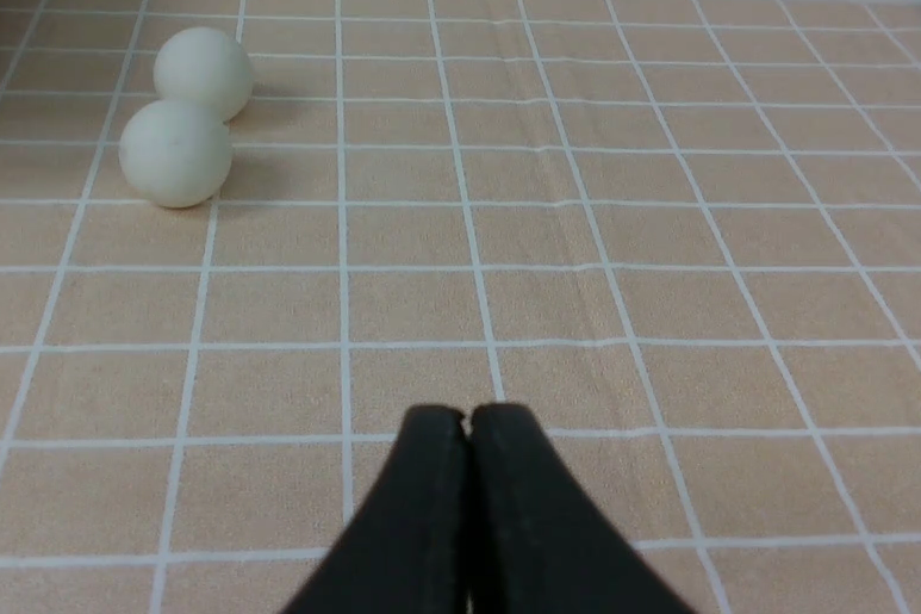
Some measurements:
How wide should I open the fingers to get around the matte white ball at (x=173, y=147)? Use meters.
Answer:
Maybe 0.039 meters.
Looking at this photo, what's the depth of the matte white ball at (x=173, y=147)? Use meters.
Answer:
Roughly 0.380 meters.
